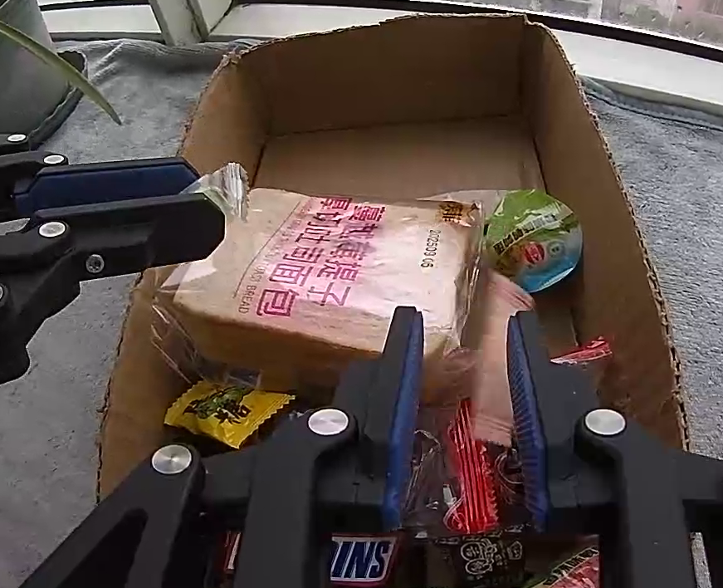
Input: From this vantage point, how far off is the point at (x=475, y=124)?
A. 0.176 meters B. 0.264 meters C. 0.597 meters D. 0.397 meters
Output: B.
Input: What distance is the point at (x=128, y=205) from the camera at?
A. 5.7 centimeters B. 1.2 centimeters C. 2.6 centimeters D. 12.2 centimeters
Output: D.
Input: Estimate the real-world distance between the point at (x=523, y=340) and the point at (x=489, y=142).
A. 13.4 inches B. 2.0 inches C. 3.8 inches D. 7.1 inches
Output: D.
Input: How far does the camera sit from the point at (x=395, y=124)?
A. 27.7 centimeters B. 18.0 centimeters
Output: A.
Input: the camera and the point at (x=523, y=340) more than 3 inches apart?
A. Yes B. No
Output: A.
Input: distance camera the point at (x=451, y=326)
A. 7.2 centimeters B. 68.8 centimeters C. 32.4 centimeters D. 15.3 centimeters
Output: D.
